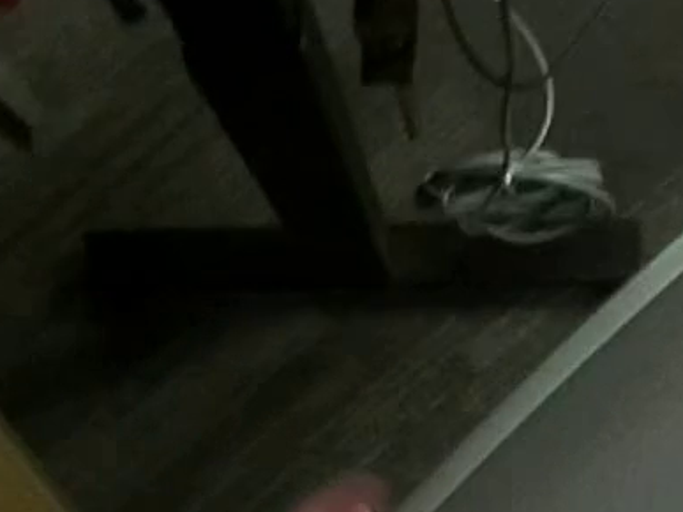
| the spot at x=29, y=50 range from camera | 1.6 m |
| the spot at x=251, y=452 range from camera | 1.4 m |
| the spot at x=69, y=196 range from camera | 1.5 m |
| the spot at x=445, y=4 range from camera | 1.4 m |
